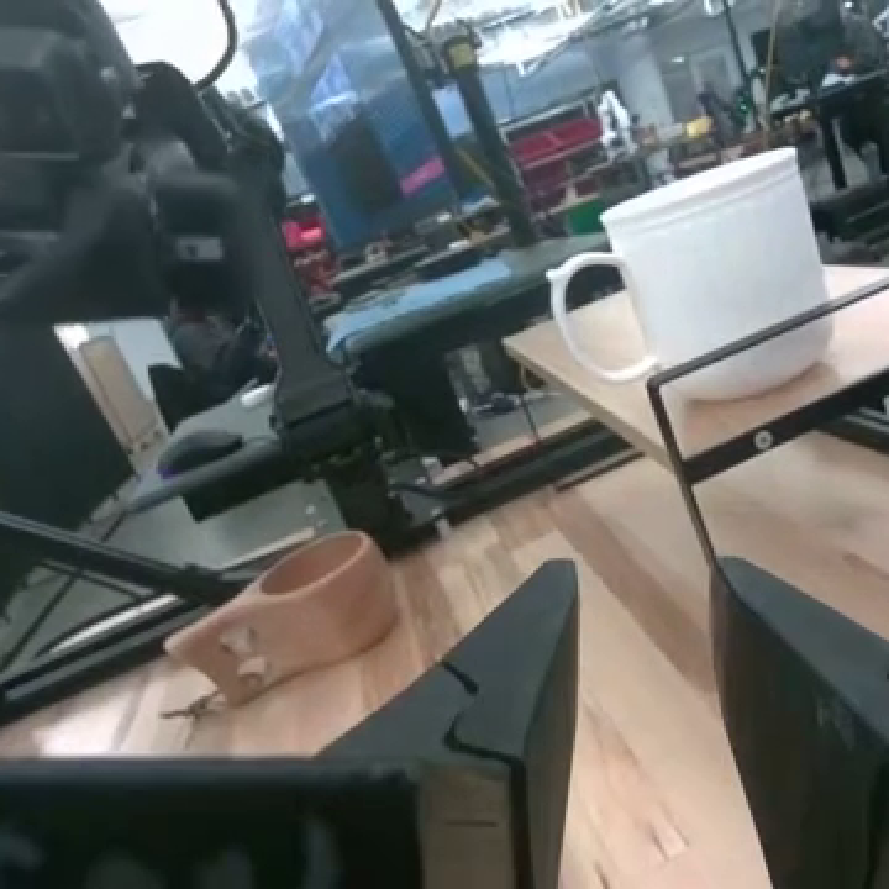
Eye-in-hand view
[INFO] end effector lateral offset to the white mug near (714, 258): 1.9 inches right
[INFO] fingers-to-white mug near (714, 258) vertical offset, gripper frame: 0.5 inches up
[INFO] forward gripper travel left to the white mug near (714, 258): 9.0 inches
